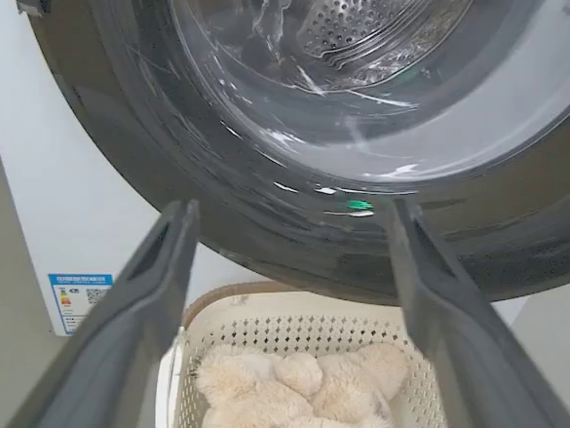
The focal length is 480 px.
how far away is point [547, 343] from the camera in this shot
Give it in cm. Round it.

68

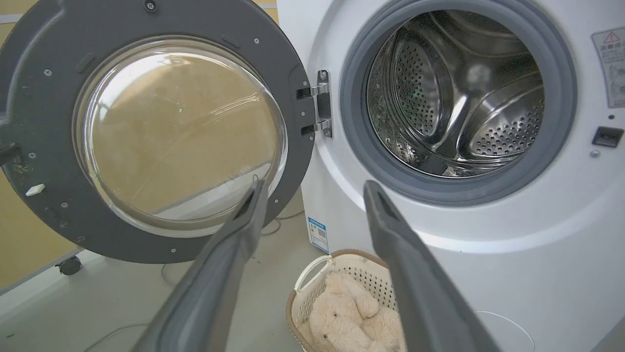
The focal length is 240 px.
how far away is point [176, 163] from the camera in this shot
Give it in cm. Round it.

37

